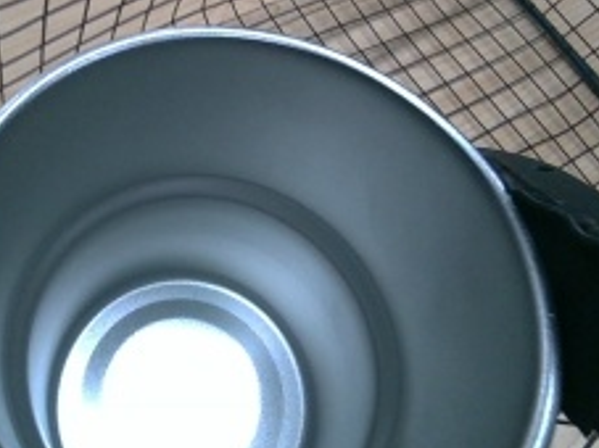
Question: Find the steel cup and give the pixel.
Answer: 233,278

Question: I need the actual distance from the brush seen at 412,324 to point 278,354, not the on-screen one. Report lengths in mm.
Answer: Not visible.

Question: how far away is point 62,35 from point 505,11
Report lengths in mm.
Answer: 196 millimetres.

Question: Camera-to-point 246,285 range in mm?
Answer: 107 millimetres.

